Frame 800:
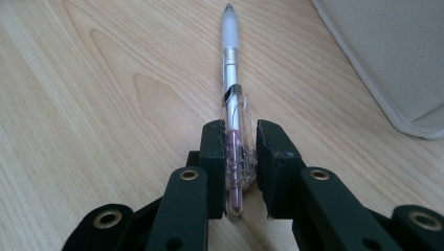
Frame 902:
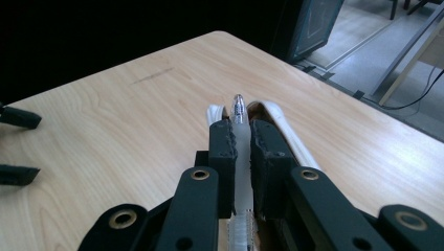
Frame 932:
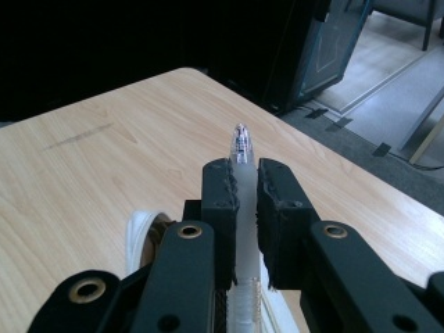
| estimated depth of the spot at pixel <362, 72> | 211.9 centimeters |
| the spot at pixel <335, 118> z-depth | 166.6 centimeters |
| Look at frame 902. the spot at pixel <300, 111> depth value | 38.0 centimeters |
